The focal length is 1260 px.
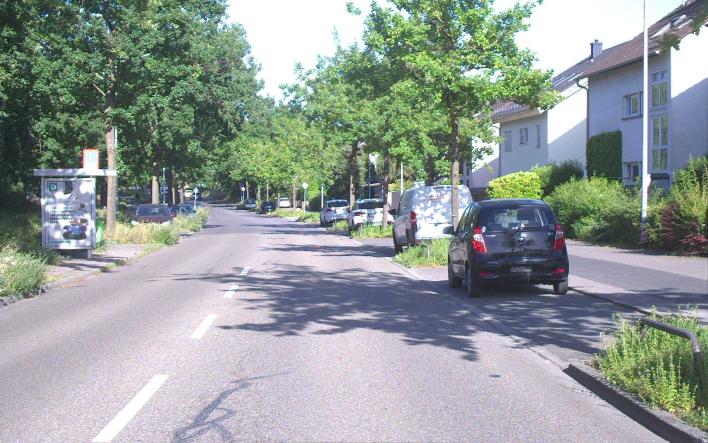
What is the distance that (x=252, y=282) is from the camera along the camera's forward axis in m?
23.0

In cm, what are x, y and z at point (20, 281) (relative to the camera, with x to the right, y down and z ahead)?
(-528, 102, 2013)

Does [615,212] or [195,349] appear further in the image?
[615,212]

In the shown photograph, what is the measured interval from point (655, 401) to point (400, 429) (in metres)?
1.89

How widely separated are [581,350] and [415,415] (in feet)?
14.4

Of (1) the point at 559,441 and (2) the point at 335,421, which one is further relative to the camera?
(2) the point at 335,421

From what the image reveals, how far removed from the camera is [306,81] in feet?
223

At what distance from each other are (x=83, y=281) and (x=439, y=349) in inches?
551

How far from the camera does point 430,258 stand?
29.2 m

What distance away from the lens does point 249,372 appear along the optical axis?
11.2 m

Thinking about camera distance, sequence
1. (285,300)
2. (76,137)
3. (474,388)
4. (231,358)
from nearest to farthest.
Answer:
(474,388) < (231,358) < (285,300) < (76,137)

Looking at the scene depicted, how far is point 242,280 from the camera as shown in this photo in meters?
23.9

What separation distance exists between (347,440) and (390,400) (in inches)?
67.5

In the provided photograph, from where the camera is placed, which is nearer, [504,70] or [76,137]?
[504,70]

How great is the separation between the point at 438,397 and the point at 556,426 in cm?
150

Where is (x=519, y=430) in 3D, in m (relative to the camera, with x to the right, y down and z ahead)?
(1.13, 1.43, 8.52)

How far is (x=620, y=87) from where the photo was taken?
184 feet

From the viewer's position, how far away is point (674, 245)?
32604 millimetres

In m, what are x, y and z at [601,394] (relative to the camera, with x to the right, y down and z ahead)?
(2.00, 1.41, 10.11)

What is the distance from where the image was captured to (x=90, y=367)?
11.6 metres

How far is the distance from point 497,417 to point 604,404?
1104 mm

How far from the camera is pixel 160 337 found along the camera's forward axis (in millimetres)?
13949

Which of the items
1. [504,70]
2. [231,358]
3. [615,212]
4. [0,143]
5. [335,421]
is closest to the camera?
[335,421]
